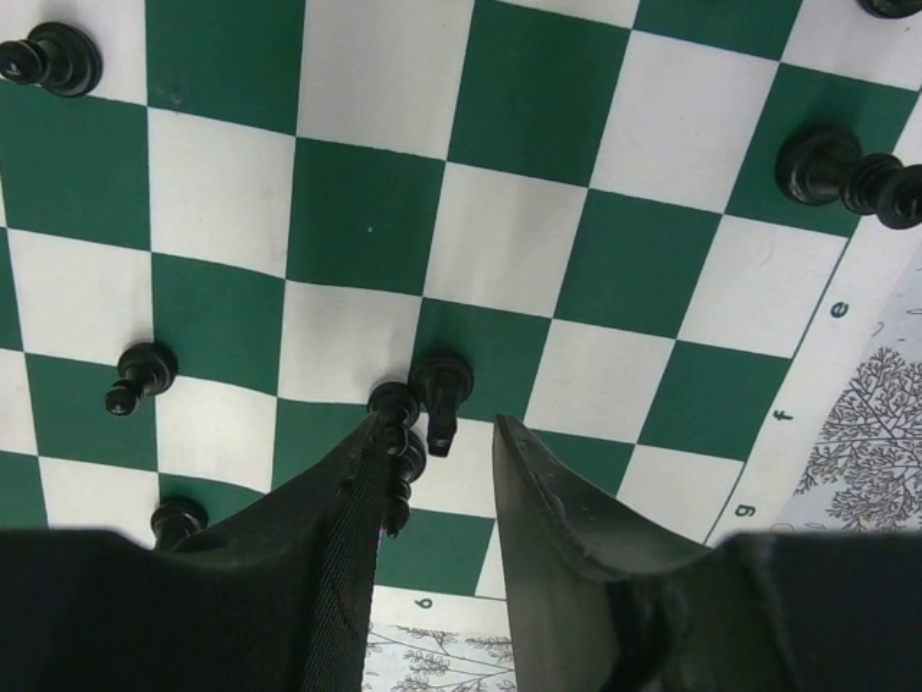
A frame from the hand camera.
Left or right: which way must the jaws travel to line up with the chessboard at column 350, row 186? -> Left.
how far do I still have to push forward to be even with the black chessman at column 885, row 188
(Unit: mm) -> Approx. 24 millimetres.
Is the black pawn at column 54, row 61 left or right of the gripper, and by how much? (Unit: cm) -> Left by 8.3 centimetres.
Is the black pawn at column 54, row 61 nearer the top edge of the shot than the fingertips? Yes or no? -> Yes.
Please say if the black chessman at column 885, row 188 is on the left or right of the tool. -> Right.
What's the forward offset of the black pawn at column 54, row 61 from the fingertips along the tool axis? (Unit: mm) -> Approx. 51 millimetres.
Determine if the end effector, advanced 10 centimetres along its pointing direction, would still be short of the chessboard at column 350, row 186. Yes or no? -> No.
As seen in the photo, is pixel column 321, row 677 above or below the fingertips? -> Below.
